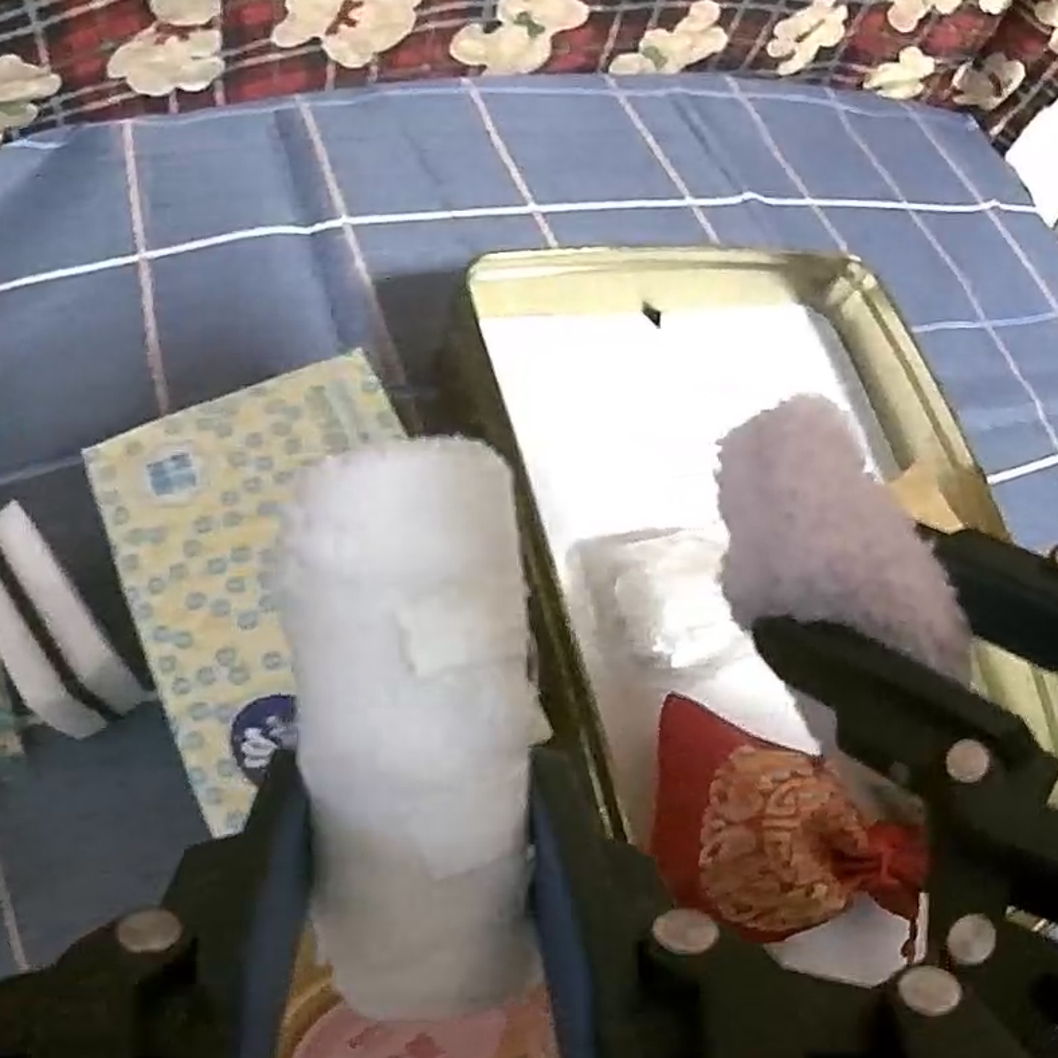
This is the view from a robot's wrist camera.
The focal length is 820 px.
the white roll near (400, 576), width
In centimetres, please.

3.3 centimetres

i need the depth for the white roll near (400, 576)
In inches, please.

4.1 inches

